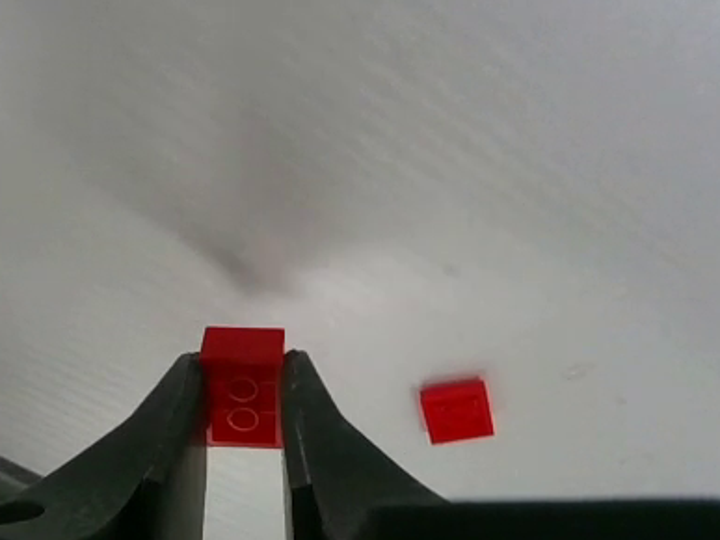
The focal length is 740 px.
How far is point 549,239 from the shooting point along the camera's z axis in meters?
0.168

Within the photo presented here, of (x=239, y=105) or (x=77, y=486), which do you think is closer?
(x=77, y=486)

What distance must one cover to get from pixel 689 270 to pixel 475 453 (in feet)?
0.231

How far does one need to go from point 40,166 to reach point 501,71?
0.100m

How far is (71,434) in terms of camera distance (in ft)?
0.645

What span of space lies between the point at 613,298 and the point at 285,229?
7.7cm

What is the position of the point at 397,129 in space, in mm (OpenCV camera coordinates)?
(7, -29, 154)

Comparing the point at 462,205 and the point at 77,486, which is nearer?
the point at 77,486

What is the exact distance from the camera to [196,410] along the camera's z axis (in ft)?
0.373

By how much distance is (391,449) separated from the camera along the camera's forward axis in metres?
0.199

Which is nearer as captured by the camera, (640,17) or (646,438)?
(640,17)

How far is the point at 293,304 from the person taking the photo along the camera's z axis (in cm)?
17.5

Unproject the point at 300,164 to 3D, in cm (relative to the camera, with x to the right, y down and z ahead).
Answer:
(-1.3, -2.2, 15.7)

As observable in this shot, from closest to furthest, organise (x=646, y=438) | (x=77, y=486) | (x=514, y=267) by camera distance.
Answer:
(x=77, y=486), (x=514, y=267), (x=646, y=438)

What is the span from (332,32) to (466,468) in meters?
0.121

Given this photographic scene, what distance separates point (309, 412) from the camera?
107 mm

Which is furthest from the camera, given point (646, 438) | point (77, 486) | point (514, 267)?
point (646, 438)

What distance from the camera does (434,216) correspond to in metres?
0.164

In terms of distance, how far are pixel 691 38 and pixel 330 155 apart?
0.236ft

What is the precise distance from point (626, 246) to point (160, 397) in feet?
0.355

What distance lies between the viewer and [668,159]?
0.158m

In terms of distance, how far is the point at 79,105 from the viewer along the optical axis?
0.490ft

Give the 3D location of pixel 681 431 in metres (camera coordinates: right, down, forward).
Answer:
(0.081, 0.041, 0.196)
